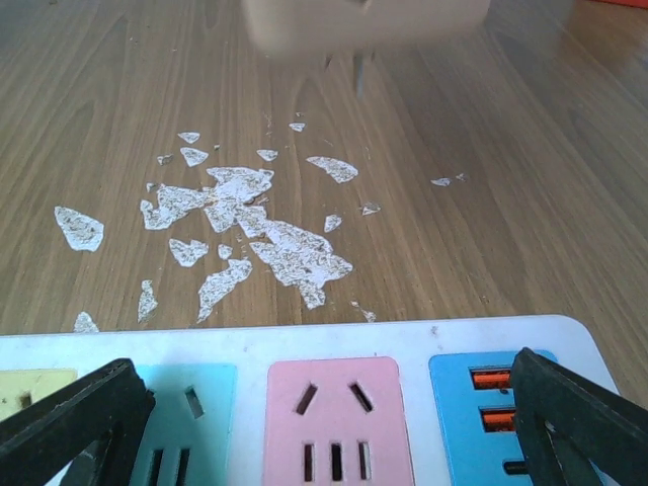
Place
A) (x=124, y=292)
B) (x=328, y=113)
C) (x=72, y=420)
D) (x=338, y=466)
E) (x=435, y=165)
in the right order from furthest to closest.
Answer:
1. (x=328, y=113)
2. (x=435, y=165)
3. (x=124, y=292)
4. (x=338, y=466)
5. (x=72, y=420)

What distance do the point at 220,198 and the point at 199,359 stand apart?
0.313ft

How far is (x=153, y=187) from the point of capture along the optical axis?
189 millimetres

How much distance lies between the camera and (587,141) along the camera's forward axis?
0.673ft

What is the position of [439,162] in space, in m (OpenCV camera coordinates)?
(0.057, -0.041, 0.197)

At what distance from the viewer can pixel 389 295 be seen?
5.95 inches

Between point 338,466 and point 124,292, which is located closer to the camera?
point 338,466

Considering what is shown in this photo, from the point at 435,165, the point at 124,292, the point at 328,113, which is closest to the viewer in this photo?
the point at 124,292

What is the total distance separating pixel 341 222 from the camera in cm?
17.4

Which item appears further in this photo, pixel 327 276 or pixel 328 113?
pixel 328 113

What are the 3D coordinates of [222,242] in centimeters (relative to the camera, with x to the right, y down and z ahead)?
(-4.4, -0.1, 16.8)

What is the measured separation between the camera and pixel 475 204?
0.18 meters

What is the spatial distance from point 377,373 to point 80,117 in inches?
8.85

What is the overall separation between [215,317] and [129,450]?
63mm

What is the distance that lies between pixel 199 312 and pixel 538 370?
11.2 centimetres

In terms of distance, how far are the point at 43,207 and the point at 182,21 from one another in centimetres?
19.6

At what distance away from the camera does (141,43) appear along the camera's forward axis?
0.926 ft

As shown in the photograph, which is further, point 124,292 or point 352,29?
point 124,292

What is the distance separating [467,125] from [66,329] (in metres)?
0.21

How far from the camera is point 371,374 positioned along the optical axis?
102 millimetres

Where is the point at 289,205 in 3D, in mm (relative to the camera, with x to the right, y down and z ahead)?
(-17, -18, 181)

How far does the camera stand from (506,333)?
0.11m

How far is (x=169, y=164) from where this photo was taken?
0.655 ft
